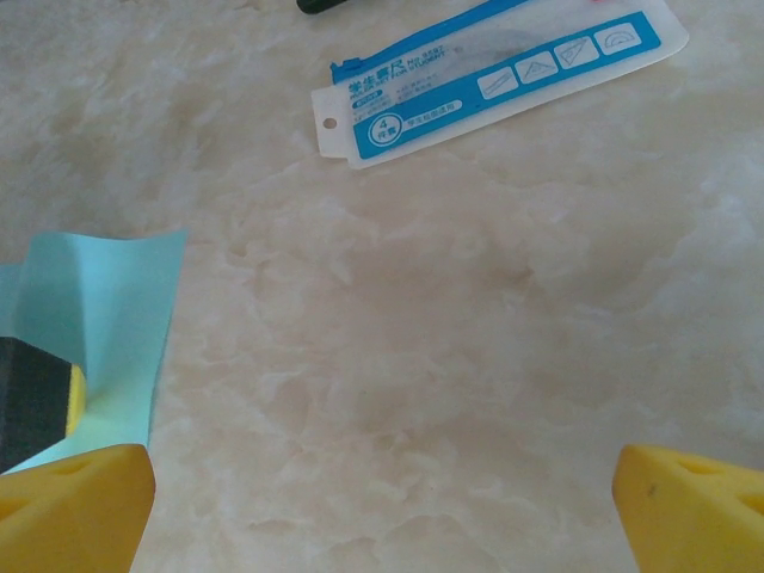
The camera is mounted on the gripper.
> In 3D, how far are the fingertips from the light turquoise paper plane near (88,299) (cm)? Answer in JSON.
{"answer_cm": 27.5}
